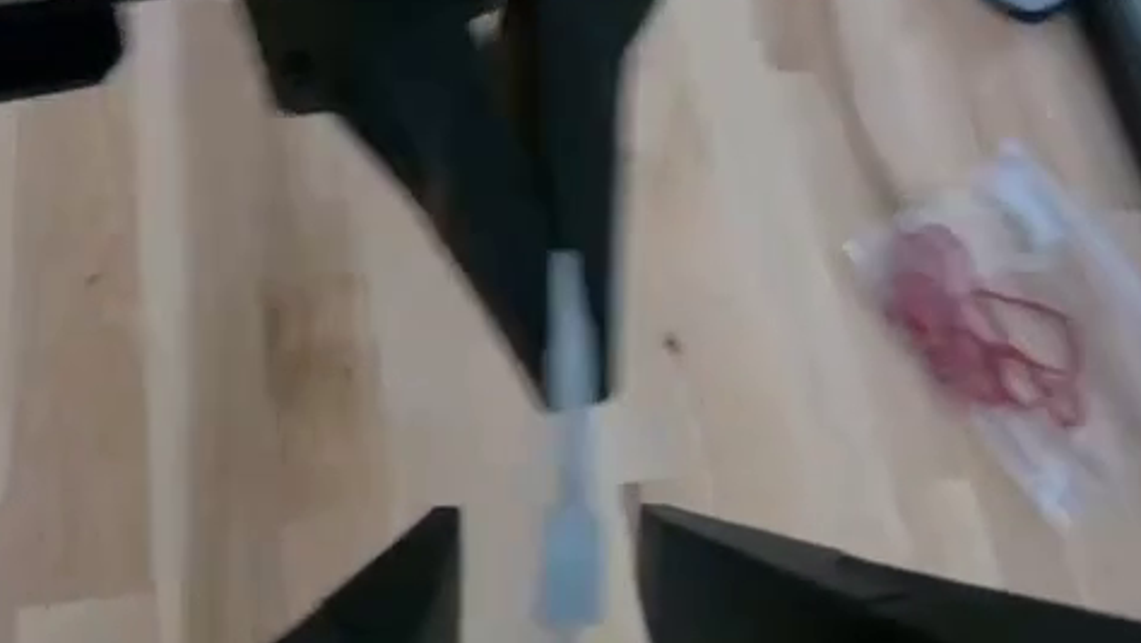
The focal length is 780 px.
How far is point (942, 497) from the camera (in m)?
0.353
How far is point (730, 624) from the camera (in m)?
0.077
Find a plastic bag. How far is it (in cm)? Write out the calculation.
Position in the image: (1017, 304)
Edges: (933, 203), (1136, 448)
Size in pixels = √((1136 - 933)² + (448 - 203)²) = 318 px
Actual size ≈ 15.8 cm
Depth = focal length × actual size / size in pixels = 780 × 15.8 / 318 = 38.8 cm
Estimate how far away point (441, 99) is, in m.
0.106
